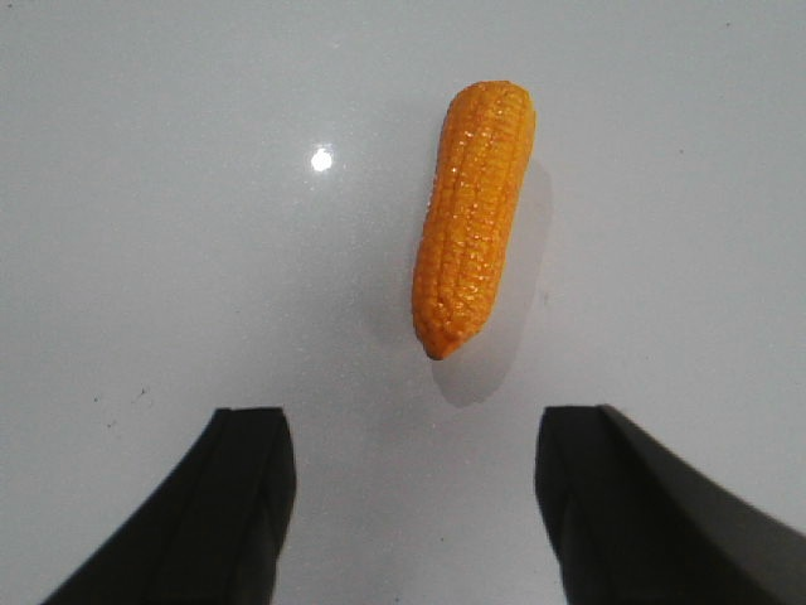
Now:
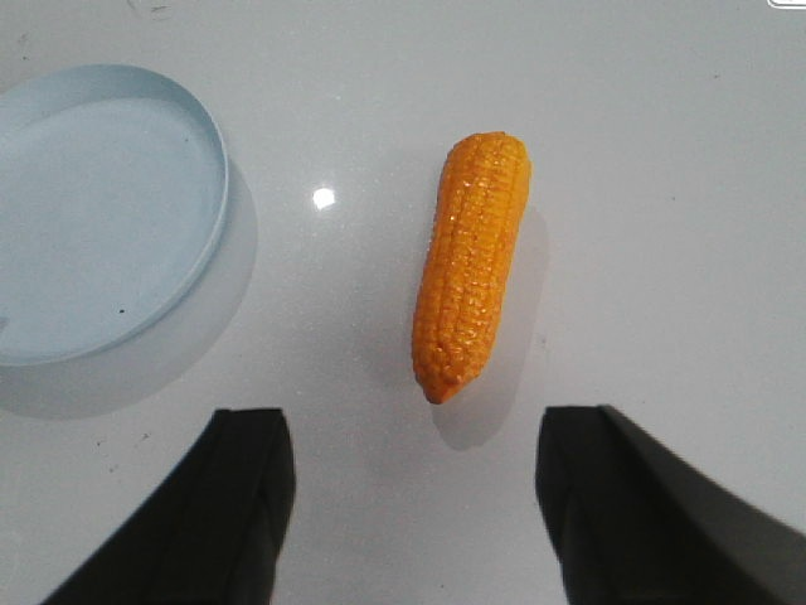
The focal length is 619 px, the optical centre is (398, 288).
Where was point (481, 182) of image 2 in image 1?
[484, 132]
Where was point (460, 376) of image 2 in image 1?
[461, 331]
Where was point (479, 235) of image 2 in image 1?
[481, 187]
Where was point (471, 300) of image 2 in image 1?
[473, 254]
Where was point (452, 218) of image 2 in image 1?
[454, 170]
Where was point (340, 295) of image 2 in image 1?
[339, 251]
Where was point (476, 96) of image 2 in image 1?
[479, 43]
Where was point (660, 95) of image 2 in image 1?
[671, 42]
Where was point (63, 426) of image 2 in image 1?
[60, 382]
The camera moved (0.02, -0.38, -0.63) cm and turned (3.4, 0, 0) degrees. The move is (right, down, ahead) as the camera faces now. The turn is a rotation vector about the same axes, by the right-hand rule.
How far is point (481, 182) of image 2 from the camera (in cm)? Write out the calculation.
Same point in image 1: (484, 132)
Lens distortion: small
Without the rotation = (484, 132) rotated by (-3.4, 0, 0) degrees = (483, 171)
Parallax in y = 171 - 182 = -11 px
Pixels from centre = 171 - 288 = -117 px
Depth = (focal length × move down - pixels from centre × move ahead) / parallax = (619 × (-0.38) - (-117) × (-0.63)) / (-11) = (-235.22 - 73.71) / (-11) = -308.93 / (-11) = 28.1 cm
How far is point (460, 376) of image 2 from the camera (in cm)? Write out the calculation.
Same point in image 1: (461, 331)
Lens distortion: small
Without the rotation = (461, 331) rotated by (-3.4, 0, 0) degrees = (461, 368)
Parallax in y = 368 - 376 = -8 px, too small to triangulate
Depth ≈ 27.3 cm
